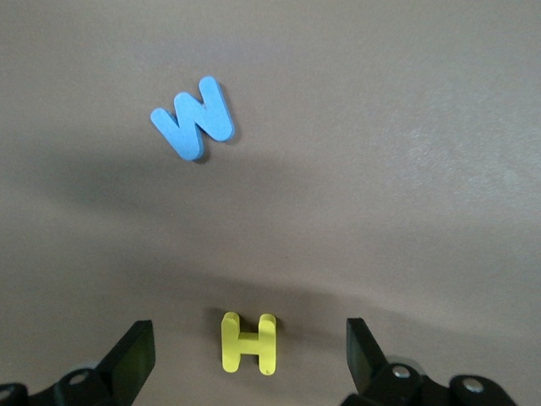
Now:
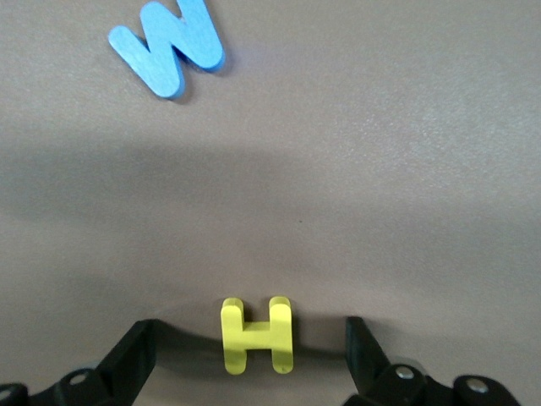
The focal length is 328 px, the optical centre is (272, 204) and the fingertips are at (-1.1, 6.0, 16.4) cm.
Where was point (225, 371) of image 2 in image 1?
[222, 369]
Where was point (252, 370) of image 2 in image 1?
[243, 369]
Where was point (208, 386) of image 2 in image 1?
[206, 380]
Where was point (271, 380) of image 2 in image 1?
[258, 379]
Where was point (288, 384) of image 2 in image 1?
[272, 383]
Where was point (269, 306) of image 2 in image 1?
[259, 320]
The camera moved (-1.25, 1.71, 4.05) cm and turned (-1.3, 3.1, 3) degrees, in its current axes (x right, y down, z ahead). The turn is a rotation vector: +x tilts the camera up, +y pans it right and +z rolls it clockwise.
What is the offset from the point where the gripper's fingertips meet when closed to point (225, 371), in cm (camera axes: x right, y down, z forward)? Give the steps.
In image 1: (222, 369)
Lens distortion: small
Without the rotation = (222, 369) rotated by (1.3, -3.1, -3) degrees = (213, 364)
Disparity in x = 213 - 225 = -12 px
Pixels from centre = 213 - 272 = -59 px
Depth = (focal length * move right - pixels from centre * move ahead) / disparity = (328 * (-1.25) - (-59) * 4.05) / (-12) = (-410 - (-238.95)) / (-12) = -171.05 / (-12) = 14.3 cm
Right of the camera = (x - centre x) * depth / focal length = (225 - 272) * 14.3 / 328 = -2.0 cm
Down from the camera = (y - centre y) * depth / focal length = (371 - 204) * 14.3 / 328 = 7.3 cm
From the fingertips = (right, down, depth) - fingertips = (-2.0, 7.3, 14.3) - (-1.1, 6.0, 16.4) = (-0.9, 1.3, -2.1) cm
Would closing now pinch that exact spot? maybe
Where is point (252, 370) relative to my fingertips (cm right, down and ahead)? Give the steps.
In image 1: (243, 369)
Lens distortion: small
Without the rotation = (243, 369) rotated by (1.3, -3.1, -3) degrees = (234, 362)
Disparity in x = 234 - 252 = -18 px
Pixels from centre = 234 - 272 = -38 px
Depth = (focal length * move right - pixels from centre * move ahead) / disparity = (328 * (-1.25) - (-38) * 4.05) / (-18) = (-410 - (-153.9)) / (-18) = -256.1 / (-18) = 14.2 cm
Right of the camera = (x - centre x) * depth / focal length = (252 - 272) * 14.2 / 328 = -0.9 cm
Down from the camera = (y - centre y) * depth / focal length = (370 - 204) * 14.2 / 328 = 7.2 cm
From the fingertips = (right, down, depth) - fingertips = (-0.9, 7.2, 14.2) - (-1.1, 6.0, 16.4) = (0.2, 1.2, -2.2) cm
Would closing now pinch that exact spot? maybe
